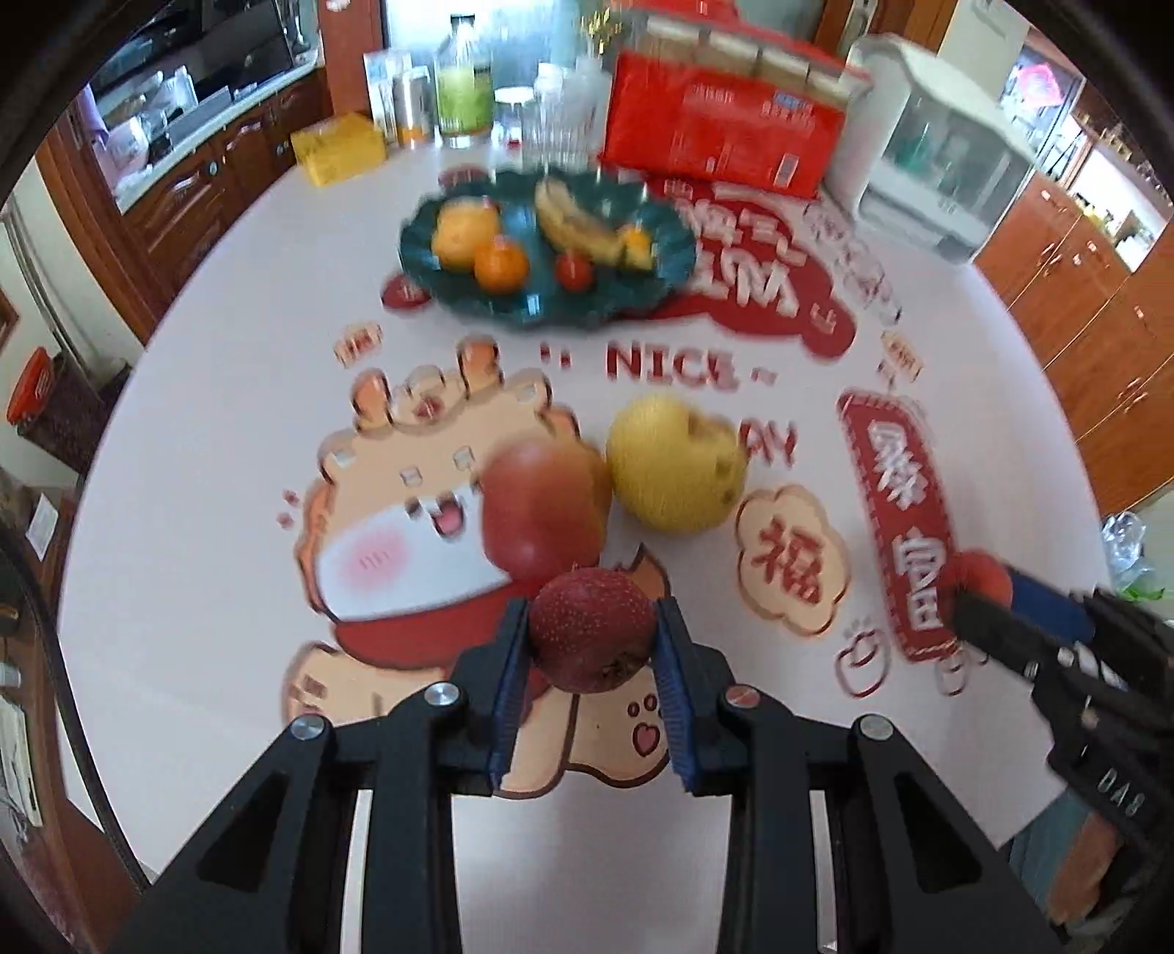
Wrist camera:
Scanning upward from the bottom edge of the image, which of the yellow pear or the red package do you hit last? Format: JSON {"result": "the red package"}
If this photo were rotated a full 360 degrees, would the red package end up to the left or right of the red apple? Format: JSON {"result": "right"}
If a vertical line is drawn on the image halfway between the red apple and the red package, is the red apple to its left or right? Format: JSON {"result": "left"}
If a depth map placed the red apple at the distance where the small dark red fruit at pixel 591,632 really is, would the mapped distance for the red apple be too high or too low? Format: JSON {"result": "too low"}
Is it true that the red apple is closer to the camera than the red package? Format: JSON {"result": "yes"}
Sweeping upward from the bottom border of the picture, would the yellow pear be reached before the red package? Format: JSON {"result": "yes"}
